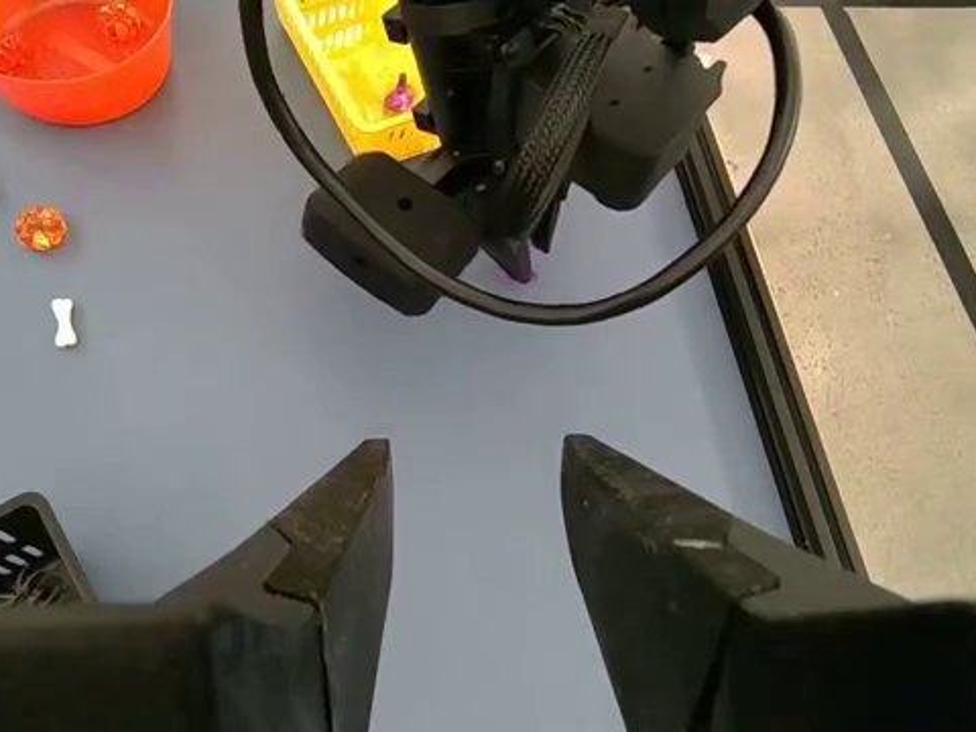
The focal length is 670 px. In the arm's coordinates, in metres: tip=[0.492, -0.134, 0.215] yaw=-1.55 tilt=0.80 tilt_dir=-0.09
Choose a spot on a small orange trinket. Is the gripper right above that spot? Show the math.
Small orange trinket: pixel (39, 224)
Going straight down, the gripper lands at: (375, 599)
Offset right in the image ≈ -0.176 m
Offset up in the image ≈ 0.175 m
Image right, in the arm's axes = (cos(yaw), sin(yaw)) = (cos(-1.55), sin(-1.55)) = (0.021, -1.000)
Image up, in the arm's axes = (-sin(yaw), cos(yaw)) = (1.000, 0.021)
Move = offset right × image right + offset up × image up = -0.176 × (0.021, -1.000) + 0.175 × (1.000, 0.021) = (0.171, 0.180) m
Target = tip + move = (0.492, -0.134) + (0.171, 0.180) = (0.663, 0.046) m
Distance to move = √(0.171² + 0.180²) = 0.248 m
Lined up (within 0.02 m)? 0.248 ≥ 0.02, so no
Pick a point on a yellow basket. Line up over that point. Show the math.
Yellow basket: pixel (356, 64)
Going straight down, the gripper lands at: (375, 599)
Offset right in the image ≈ -0.020 m
Offset up in the image ≈ 0.302 m
Image right, in the arm's axes = (cos(yaw), sin(yaw)) = (cos(-1.55), sin(-1.55)) = (0.021, -1.000)
Image up, in the arm's axes = (-sin(yaw), cos(yaw)) = (1.000, 0.021)
Move = offset right × image right + offset up × image up = -0.020 × (0.021, -1.000) + 0.302 × (1.000, 0.021) = (0.302, 0.026) m
Target = tip + move = (0.492, -0.134) + (0.302, 0.026) = (0.794, -0.108) m
Distance to move = √(0.302² + 0.026²) = 0.303 m
Lined up to begin with (within 0.02 m)? 0.303 ≥ 0.02, so no
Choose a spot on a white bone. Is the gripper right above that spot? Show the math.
White bone: pixel (62, 306)
Going straight down, the gripper lands at: (375, 599)
Offset right in the image ≈ -0.159 m
Offset up in the image ≈ 0.133 m
Image right, in the arm's axes = (cos(yaw), sin(yaw)) = (cos(-1.55), sin(-1.55)) = (0.021, -1.000)
Image up, in the arm's axes = (-sin(yaw), cos(yaw)) = (1.000, 0.021)
Move = offset right × image right + offset up × image up = -0.159 × (0.021, -1.000) + 0.133 × (1.000, 0.021) = (0.130, 0.162) m
Target = tip + move = (0.492, -0.134) + (0.130, 0.162) = (0.622, 0.028) m
Distance to move = √(0.130² + 0.162²) = 0.208 m
Lined up (within 0.02 m)? 0.208 ≥ 0.02, so no
